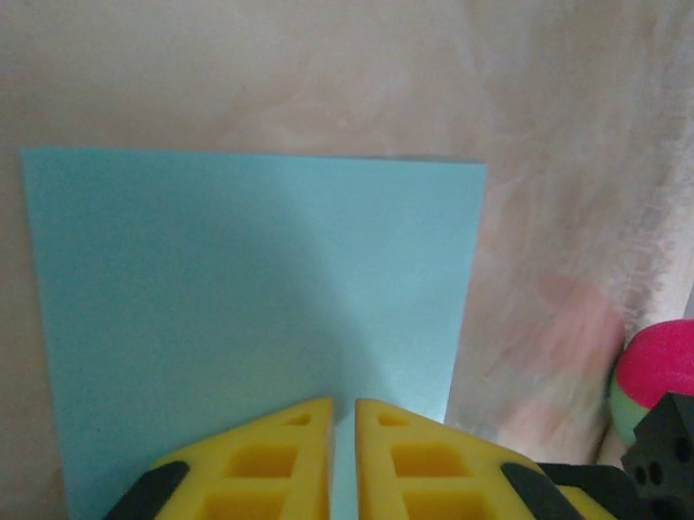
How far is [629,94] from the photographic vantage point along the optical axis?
177 mm

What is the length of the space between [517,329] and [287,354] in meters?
0.11

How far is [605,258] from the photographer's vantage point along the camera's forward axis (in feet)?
0.70

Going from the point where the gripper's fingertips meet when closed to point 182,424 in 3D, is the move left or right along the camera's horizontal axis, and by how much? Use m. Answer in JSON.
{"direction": "left", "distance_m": 0.027}

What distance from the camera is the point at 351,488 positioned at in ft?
0.36

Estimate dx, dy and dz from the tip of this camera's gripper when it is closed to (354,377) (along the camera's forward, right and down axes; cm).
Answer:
(0.4, 0.2, -0.8)

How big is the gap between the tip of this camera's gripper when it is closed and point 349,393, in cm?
0.6

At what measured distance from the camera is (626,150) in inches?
7.56

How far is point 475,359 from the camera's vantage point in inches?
5.48

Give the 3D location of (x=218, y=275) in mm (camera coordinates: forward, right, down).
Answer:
(67, -19, 2)

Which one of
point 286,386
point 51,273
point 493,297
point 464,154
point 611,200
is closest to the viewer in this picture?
point 51,273

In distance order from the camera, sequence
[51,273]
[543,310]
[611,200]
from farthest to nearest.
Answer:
[611,200] > [543,310] > [51,273]

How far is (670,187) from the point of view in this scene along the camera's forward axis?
0.911ft

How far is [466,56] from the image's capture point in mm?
96

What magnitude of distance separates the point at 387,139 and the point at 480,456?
0.196ft

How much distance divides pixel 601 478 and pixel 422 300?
0.07m

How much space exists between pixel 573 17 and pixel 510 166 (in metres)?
0.05

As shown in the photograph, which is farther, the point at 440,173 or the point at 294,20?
the point at 440,173

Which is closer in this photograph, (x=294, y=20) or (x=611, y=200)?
(x=294, y=20)

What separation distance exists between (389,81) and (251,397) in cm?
6.5

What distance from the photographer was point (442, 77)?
92 mm

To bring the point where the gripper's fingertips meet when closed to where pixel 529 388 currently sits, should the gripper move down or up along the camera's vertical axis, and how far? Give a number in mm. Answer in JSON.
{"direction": "down", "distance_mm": 20}

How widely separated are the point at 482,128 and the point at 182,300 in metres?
0.08

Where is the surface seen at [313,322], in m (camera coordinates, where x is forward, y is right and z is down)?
(0.084, -0.005, 0.012)

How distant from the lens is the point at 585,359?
0.24 metres

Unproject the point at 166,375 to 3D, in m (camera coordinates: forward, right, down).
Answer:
(0.065, -0.027, 0.017)

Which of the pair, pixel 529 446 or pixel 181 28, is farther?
pixel 529 446
